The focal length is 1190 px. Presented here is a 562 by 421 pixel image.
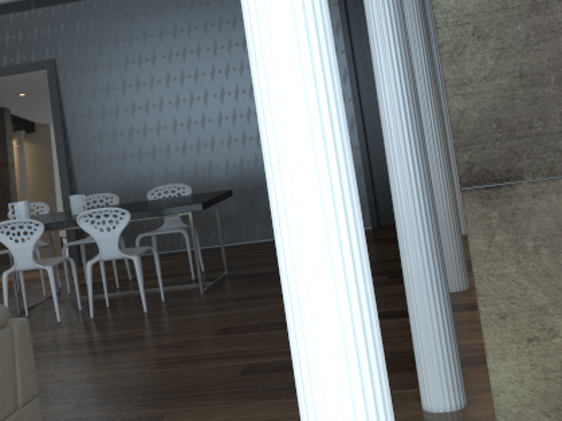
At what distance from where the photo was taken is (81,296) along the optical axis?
10.2 meters

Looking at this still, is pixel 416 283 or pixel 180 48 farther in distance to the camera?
pixel 180 48

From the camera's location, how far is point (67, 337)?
8.39m

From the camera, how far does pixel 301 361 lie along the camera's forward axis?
2332 mm

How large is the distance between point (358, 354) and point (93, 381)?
470cm

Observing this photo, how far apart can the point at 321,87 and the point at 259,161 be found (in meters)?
10.4

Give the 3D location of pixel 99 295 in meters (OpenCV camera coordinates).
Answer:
(-1.56, 0.73, 10.21)

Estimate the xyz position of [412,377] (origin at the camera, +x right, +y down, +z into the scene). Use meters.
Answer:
(0.62, 0.80, 5.95)

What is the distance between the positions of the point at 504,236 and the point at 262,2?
2.30 m

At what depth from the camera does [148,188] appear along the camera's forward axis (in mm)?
12917

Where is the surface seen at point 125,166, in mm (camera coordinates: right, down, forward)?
(-1699, -472, 12935)

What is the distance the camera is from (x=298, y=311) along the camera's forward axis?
2.32m

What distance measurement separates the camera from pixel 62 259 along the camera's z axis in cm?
939

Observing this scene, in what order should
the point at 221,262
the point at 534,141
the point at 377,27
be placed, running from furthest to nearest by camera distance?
the point at 221,262
the point at 377,27
the point at 534,141

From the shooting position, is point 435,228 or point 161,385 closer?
point 435,228

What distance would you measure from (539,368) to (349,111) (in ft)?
27.1

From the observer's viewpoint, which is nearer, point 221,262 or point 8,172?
point 221,262

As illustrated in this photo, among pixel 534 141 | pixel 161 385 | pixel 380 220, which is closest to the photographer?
pixel 534 141

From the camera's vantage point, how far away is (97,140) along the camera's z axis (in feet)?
42.5

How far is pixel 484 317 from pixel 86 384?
3027mm

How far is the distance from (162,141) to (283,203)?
10.6 m

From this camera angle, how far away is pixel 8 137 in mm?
13019

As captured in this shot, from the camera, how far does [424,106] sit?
807 cm
